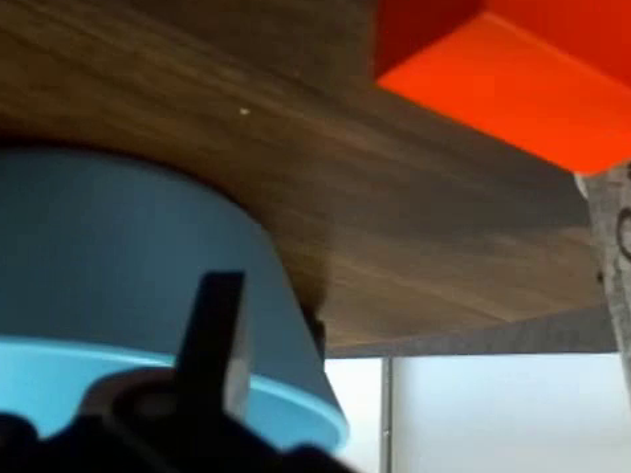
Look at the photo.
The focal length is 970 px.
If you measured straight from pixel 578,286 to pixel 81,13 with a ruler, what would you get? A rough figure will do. Around 20 centimeters.
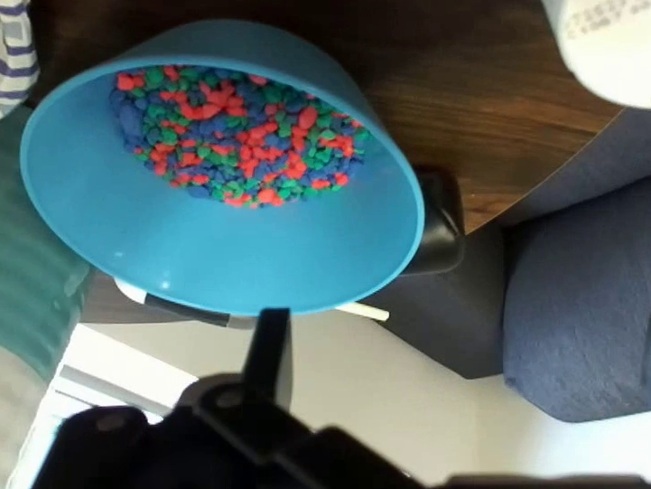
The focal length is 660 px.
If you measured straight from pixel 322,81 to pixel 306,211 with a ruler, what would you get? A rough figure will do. Around 14 centimeters.
